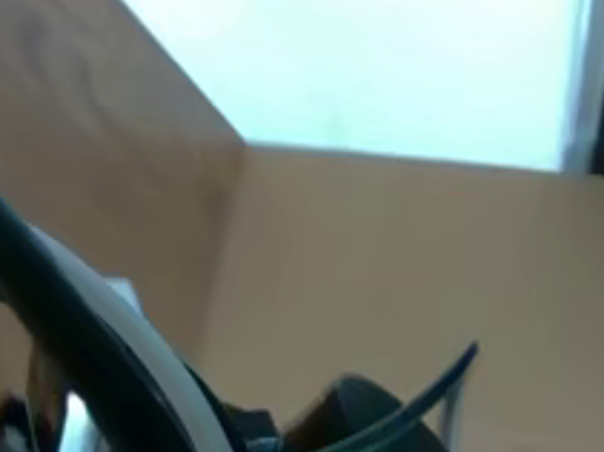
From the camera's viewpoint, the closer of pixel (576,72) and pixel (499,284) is pixel (576,72).
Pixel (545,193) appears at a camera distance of 99.5 cm.
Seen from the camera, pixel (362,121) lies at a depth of 96.5 cm.
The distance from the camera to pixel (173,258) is 92.7 cm.
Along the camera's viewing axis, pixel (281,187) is 105.8 cm out.
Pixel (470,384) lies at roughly 95.8 cm from the camera.
